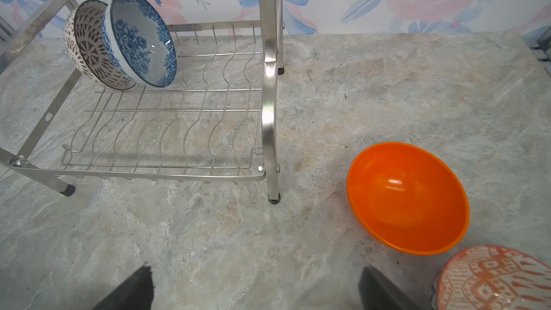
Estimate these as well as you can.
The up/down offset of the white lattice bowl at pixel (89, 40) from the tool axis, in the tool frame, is 8.5 cm up.
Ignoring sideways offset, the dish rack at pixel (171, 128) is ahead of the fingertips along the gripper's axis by 28.6 cm.
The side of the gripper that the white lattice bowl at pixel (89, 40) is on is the left.
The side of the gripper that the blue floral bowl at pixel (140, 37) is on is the left.
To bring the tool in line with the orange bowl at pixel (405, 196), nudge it right.
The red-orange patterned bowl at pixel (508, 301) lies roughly 23.7 cm from the fingertips.
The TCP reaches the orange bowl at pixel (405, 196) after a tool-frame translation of 16.9 cm right, 6.5 cm down and 14.6 cm forward.
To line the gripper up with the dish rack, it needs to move 15.3 cm left.
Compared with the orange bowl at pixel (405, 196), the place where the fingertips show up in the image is lower.
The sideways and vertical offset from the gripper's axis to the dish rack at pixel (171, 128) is 15.3 cm left and 4.1 cm down.
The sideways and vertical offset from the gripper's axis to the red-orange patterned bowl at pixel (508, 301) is 21.0 cm right and 9.8 cm down.
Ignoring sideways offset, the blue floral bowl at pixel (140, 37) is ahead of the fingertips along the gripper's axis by 33.0 cm.
